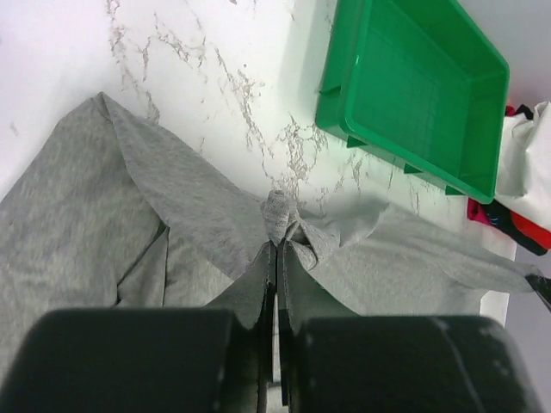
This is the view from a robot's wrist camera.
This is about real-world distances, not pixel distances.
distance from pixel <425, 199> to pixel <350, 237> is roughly 20.8cm
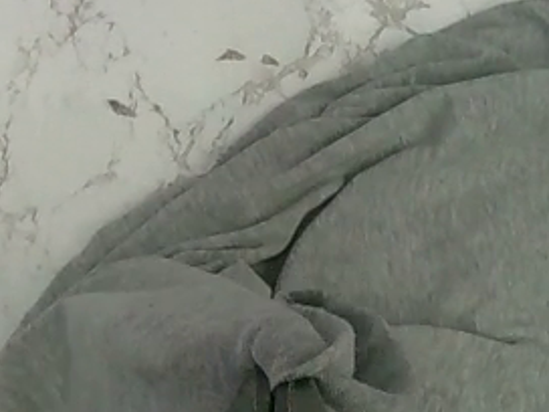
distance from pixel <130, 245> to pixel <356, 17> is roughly 17.8cm
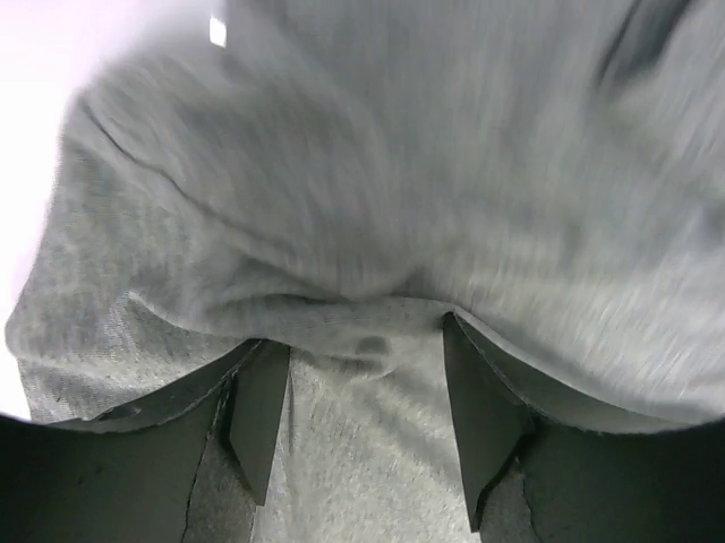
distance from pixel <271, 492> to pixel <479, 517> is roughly 10.2cm
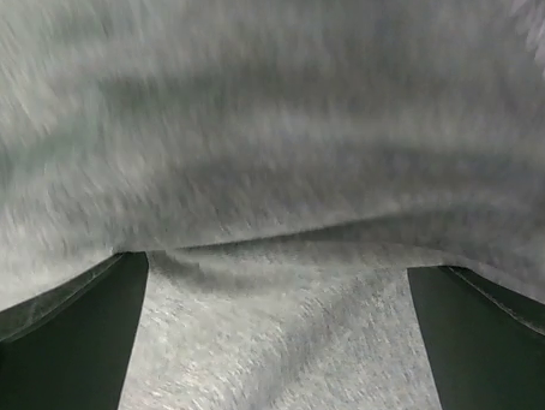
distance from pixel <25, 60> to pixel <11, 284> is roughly 7.6cm
